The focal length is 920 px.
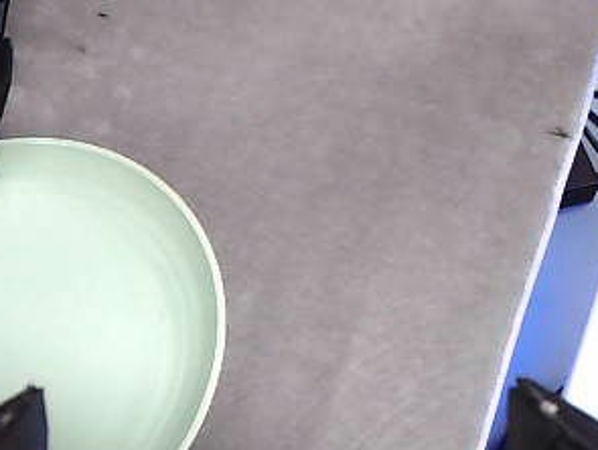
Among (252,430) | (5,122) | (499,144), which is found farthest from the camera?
(5,122)

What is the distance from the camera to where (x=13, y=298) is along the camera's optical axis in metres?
0.42

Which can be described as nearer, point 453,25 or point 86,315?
point 86,315

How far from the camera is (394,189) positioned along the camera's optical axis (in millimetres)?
433

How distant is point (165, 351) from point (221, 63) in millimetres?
159

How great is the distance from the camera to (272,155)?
17.61 inches

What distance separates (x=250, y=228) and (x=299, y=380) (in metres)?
0.08

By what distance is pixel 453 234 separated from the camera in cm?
42.0

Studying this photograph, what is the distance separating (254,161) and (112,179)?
2.72 inches

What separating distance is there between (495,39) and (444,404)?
192mm

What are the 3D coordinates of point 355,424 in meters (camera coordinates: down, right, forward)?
(0.083, 0.024, 0.384)

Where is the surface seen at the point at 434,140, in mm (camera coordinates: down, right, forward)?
(-41, 65, 444)

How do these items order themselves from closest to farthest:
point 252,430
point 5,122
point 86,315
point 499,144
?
point 252,430 → point 86,315 → point 499,144 → point 5,122

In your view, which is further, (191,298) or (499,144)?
(499,144)

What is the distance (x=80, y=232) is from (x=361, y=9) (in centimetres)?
18.7

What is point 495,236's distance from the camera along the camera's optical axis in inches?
16.45

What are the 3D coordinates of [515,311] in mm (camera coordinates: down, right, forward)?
(37, 94, 401)

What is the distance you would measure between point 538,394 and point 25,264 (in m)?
0.34

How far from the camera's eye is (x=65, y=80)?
1.567ft

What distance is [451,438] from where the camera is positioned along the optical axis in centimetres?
37.8

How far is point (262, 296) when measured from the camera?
413 millimetres

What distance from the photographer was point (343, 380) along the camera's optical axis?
39.3 cm
